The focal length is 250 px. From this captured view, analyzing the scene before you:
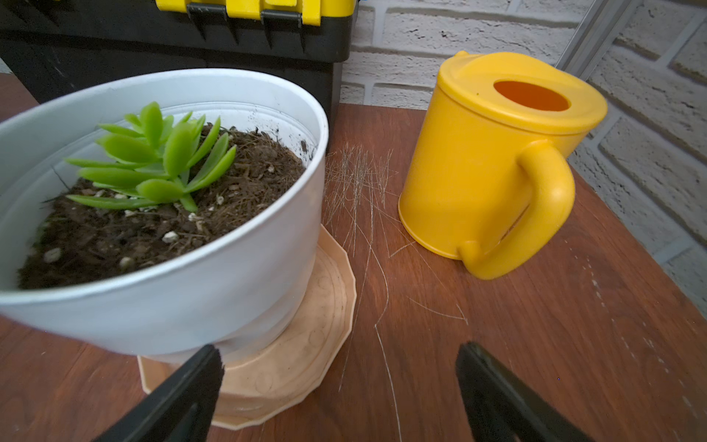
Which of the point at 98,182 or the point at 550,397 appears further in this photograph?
the point at 550,397

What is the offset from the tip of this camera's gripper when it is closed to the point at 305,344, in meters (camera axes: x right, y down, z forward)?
(-0.023, 0.023, 0.058)

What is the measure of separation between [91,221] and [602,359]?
301 mm

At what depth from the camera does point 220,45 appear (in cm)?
19.4

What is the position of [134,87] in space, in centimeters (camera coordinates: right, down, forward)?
(-11.2, -6.6, 13.5)

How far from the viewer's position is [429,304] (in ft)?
0.579

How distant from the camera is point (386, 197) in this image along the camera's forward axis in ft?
0.793

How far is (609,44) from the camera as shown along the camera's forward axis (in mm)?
308

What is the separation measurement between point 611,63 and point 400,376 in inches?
17.15

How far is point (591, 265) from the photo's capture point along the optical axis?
204 millimetres

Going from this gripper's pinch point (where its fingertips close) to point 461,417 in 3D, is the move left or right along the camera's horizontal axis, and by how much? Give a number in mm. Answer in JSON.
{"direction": "right", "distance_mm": 66}

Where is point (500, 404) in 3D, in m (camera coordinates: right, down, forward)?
(0.049, 0.054, 0.076)

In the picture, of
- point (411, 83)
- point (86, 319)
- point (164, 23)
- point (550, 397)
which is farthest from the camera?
point (411, 83)

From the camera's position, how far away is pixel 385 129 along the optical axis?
1.017ft

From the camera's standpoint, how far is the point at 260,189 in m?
0.139

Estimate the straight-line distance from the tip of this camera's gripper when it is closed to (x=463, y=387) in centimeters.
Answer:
5.1

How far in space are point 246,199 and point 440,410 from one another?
0.153 metres

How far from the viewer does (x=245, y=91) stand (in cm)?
14.7

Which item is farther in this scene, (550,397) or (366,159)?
(366,159)

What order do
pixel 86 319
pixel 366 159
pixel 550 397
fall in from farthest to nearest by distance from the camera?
1. pixel 366 159
2. pixel 550 397
3. pixel 86 319

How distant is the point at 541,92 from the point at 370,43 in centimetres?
28.4

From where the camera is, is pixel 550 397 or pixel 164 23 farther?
pixel 164 23

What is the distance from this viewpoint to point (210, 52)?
0.665ft

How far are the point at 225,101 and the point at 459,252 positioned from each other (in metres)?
0.194

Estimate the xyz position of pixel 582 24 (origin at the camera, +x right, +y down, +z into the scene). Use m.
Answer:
(0.316, -0.234, 0.323)

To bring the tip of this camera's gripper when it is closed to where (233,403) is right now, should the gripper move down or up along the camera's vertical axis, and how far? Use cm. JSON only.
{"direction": "down", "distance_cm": 4.3}
